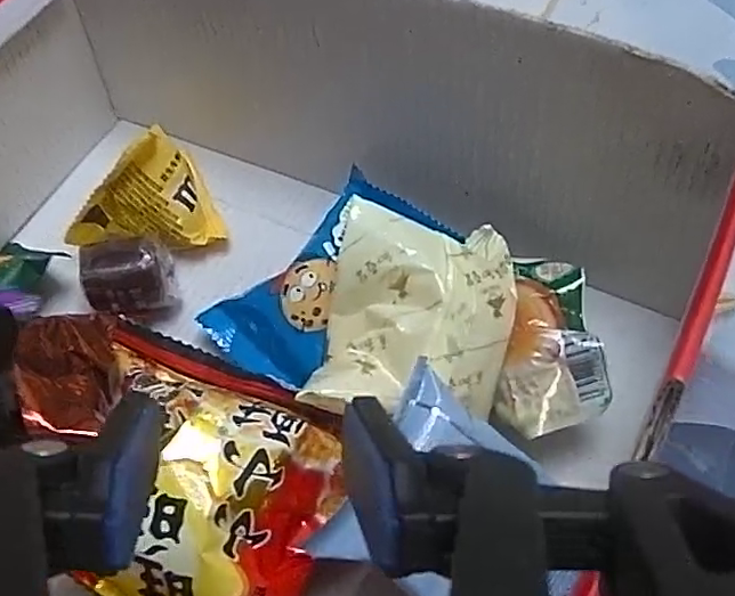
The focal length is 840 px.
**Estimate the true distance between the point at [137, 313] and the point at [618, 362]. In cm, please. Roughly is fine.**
18 centimeters.

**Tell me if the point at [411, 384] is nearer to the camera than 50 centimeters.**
Yes.

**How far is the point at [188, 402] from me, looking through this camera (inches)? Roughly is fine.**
9 inches.

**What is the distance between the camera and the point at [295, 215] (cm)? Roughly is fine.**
35 centimeters.

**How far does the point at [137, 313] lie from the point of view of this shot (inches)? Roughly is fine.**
12 inches.

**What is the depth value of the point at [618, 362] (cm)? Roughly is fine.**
30 centimeters.

